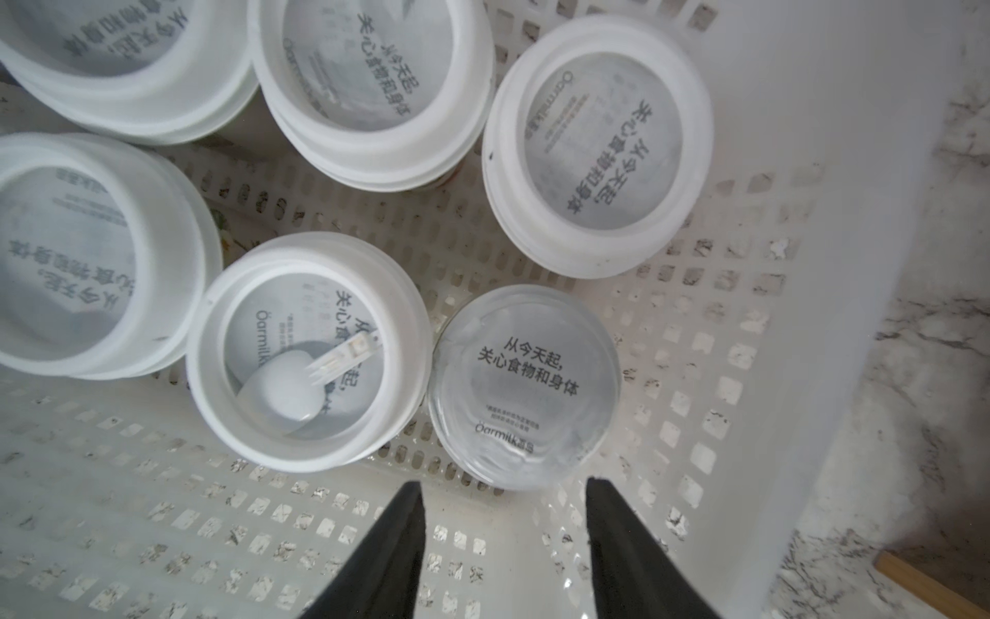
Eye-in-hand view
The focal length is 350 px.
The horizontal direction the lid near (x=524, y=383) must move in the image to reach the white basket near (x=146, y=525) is left.
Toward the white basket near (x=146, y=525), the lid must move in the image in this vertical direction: down.
